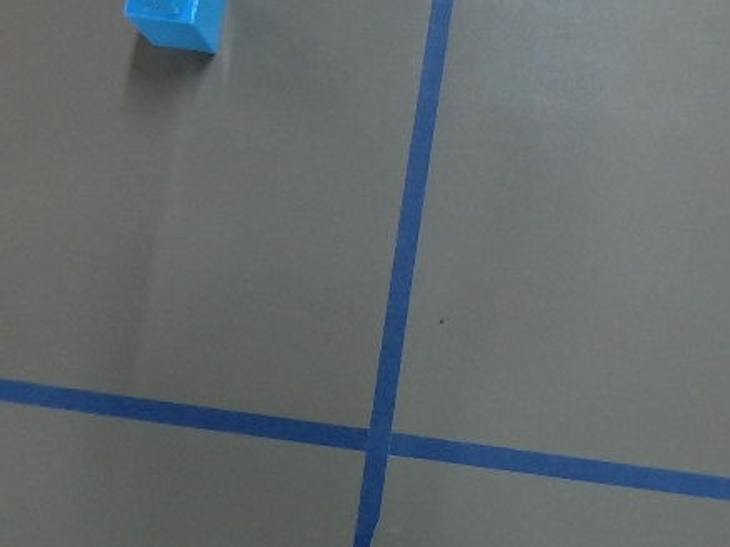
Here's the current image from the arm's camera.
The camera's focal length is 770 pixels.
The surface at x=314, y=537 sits 35.0 centimetres from the camera.
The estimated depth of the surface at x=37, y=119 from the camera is 37.2 centimetres.
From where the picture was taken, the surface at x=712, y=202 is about 34.7 centimetres away.
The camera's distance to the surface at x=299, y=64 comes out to 36.5 centimetres.
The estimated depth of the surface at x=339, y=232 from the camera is 35.8 centimetres.
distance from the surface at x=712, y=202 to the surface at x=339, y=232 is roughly 17.4 centimetres
